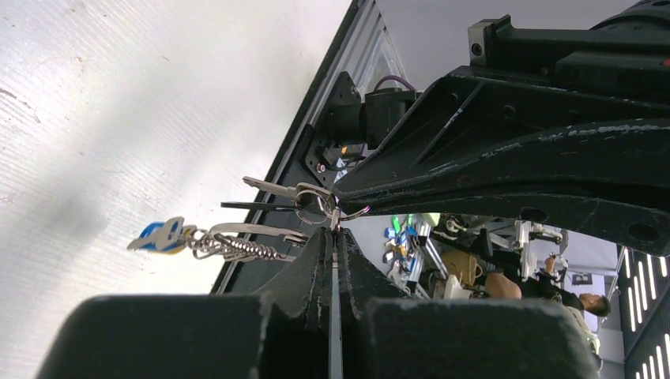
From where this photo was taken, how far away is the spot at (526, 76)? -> 14.1 cm
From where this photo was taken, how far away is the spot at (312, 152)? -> 49.9 cm
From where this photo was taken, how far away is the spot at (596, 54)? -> 12.2 cm
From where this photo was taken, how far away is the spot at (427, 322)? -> 3.2 cm
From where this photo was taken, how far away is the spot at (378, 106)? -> 46.4 cm
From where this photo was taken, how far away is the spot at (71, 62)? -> 25.5 cm
